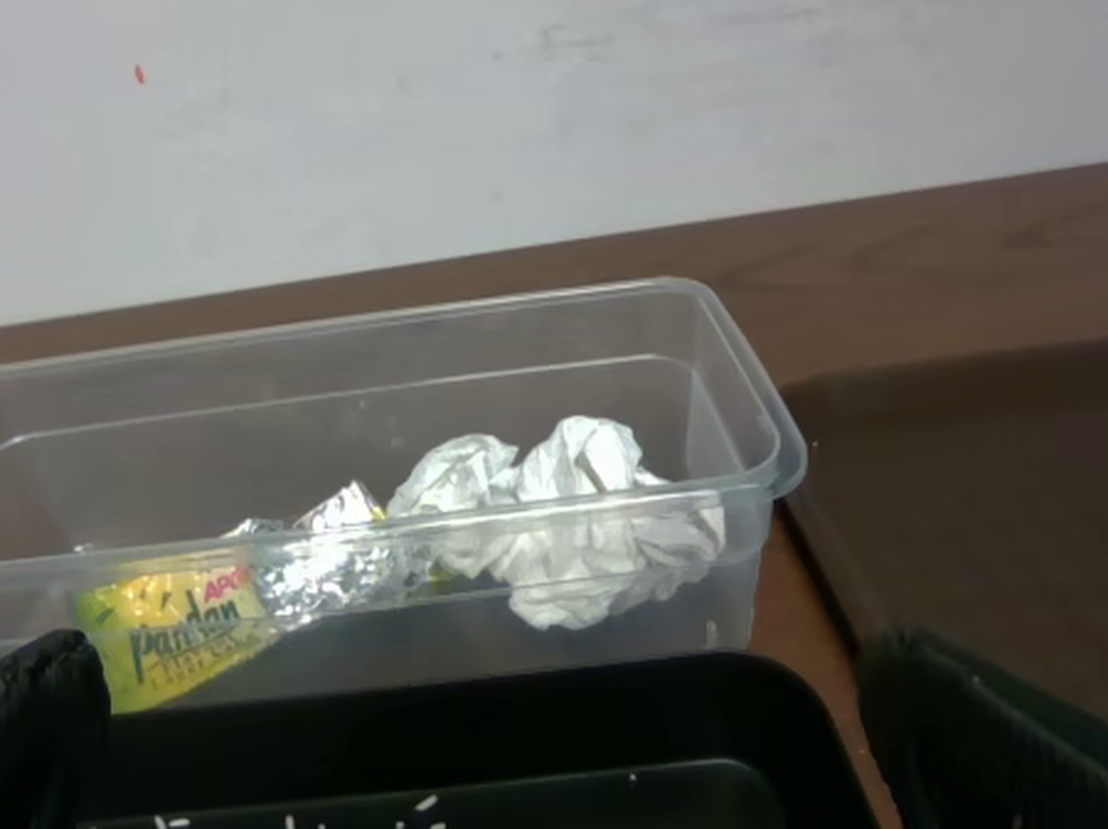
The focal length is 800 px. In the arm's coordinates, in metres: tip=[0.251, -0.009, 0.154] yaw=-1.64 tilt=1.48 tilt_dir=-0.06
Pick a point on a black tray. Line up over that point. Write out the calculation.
Black tray: at (685, 741)
Going straight down, the gripper lands: below the image
Gap right in the image ≈ 0.049 m
Gap up in the image ≈ 0.091 m
Image right, in the arm's axes = (cos(yaw), sin(yaw)) = (cos(-1.64), sin(-1.64)) = (-0.069, -0.998)
Image up, in the arm's axes = (-sin(yaw), cos(yaw)) = (0.998, -0.069)
Move = gap right * image right + gap up * image up = 0.049 * (-0.069, -0.998) + 0.091 * (0.998, -0.069) = (0.087, -0.055) m
Target = tip + move = (0.251, -0.009) + (0.087, -0.055) = (0.338, -0.064) m
Distance to move = sqrt(0.087^2 + (-0.055)^2) = 0.103 m
Lined up to begin with (within 0.02 m)? 0.103 >= 0.02, so no
